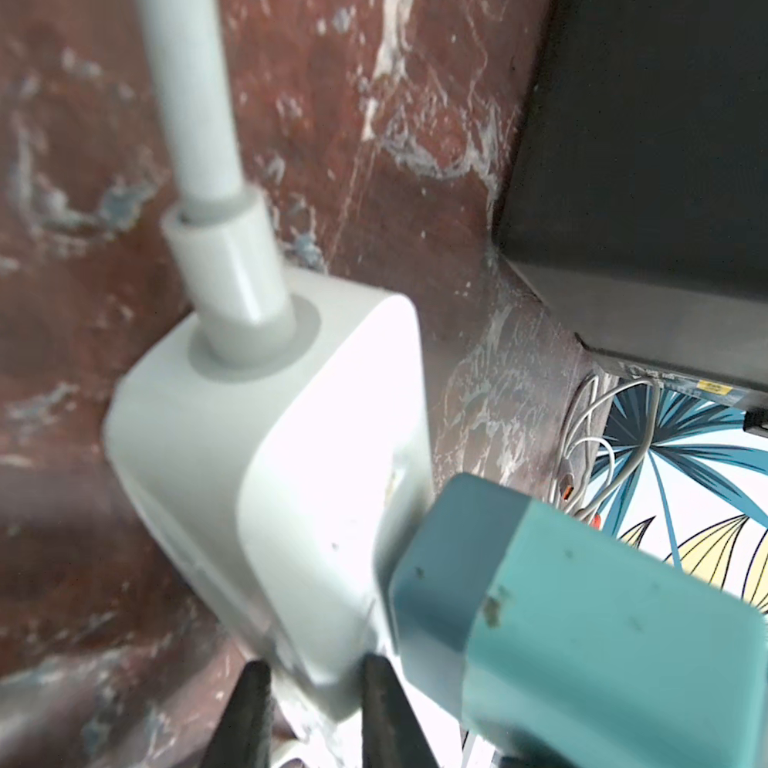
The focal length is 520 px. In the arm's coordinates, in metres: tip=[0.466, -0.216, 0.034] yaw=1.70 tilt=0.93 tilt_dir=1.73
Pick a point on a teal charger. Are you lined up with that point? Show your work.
Teal charger: pixel (584, 653)
Going straight down, the gripper lands at: (312, 677)
Gap right in the image ≈ 0.008 m
Gap up in the image ≈ 0.027 m
Image right, in the arm's axes = (cos(yaw), sin(yaw)) = (cos(1.70), sin(1.70)) = (-0.129, 0.992)
Image up, in the arm's axes = (-sin(yaw), cos(yaw)) = (-0.992, -0.129)
Move = gap right × image right + gap up × image up = 0.008 × (-0.129, 0.992) + 0.027 × (-0.992, -0.129) = (-0.028, 0.004) m
Target = tip + move = (0.466, -0.216) + (-0.028, 0.004) = (0.438, -0.212) m
Length of the move = √((-0.028)² + 0.004²) = 0.028 m
Lined up (within 0.02 m)? 0.028 ≥ 0.02, so no
